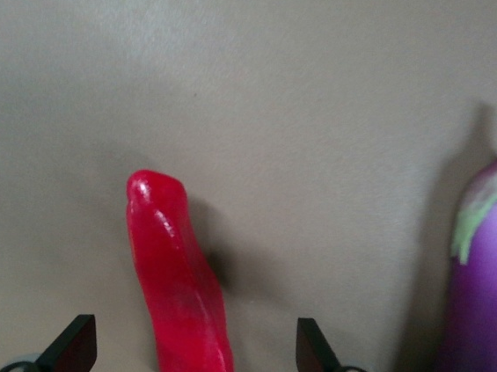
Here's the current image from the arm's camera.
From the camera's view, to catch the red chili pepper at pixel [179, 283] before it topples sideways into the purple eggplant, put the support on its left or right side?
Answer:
Right
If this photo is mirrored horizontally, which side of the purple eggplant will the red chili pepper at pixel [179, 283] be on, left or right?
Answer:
Right
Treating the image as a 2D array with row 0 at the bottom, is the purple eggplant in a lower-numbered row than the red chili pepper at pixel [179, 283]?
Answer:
Yes
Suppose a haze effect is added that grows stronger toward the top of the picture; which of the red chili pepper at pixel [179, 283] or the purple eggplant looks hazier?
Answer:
The red chili pepper
